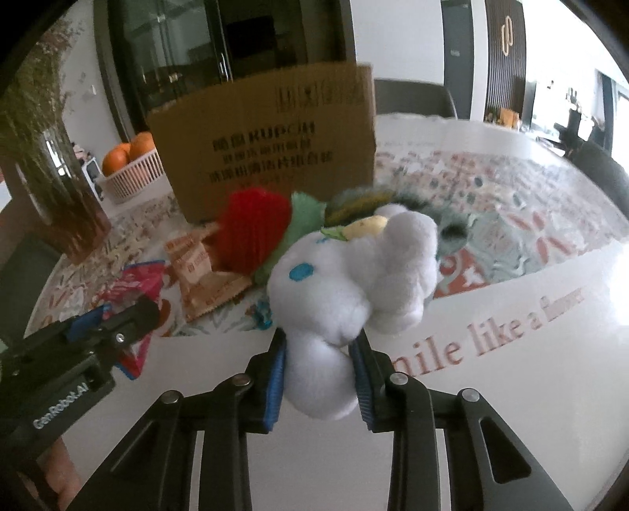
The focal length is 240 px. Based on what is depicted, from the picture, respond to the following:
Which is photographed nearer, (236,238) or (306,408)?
(306,408)

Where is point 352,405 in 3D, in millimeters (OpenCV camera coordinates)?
(15, 60, 96)

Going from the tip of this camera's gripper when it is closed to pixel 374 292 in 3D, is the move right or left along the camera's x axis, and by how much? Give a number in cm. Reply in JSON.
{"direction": "right", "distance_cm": 2.5}

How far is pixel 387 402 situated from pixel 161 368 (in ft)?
0.584

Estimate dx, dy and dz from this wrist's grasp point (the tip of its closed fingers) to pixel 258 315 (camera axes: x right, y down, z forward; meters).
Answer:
(-0.048, -0.001, 0.054)

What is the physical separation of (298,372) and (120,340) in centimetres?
9.7

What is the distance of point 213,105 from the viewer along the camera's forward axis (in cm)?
17.4

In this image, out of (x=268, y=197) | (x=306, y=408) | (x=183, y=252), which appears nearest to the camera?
(x=306, y=408)

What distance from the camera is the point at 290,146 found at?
218 millimetres

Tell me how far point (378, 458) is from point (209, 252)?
196 mm

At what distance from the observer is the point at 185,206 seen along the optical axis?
0.830 feet

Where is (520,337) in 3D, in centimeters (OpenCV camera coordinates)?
(16.3, 5.4, 13.8)

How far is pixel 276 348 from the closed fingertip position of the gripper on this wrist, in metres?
0.037

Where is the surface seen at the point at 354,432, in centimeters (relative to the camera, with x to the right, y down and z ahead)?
(2.2, 9.7, 12.1)

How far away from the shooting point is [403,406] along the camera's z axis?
6.3cm

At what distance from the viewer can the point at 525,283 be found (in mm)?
169

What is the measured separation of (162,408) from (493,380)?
189 mm

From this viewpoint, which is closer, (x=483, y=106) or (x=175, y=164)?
(x=175, y=164)

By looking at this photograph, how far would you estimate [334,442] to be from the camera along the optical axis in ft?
0.387

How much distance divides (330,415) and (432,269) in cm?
8.0

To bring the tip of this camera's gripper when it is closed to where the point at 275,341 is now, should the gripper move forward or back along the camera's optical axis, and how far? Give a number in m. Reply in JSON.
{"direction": "back", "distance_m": 0.025}

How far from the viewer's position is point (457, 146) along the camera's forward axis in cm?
39.4

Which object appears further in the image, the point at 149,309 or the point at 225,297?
the point at 225,297

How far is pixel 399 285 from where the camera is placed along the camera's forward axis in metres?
0.103

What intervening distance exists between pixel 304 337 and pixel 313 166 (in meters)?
0.193

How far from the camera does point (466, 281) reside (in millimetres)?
182

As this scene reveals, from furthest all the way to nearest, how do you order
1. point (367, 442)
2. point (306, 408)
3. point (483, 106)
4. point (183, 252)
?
point (483, 106)
point (183, 252)
point (367, 442)
point (306, 408)
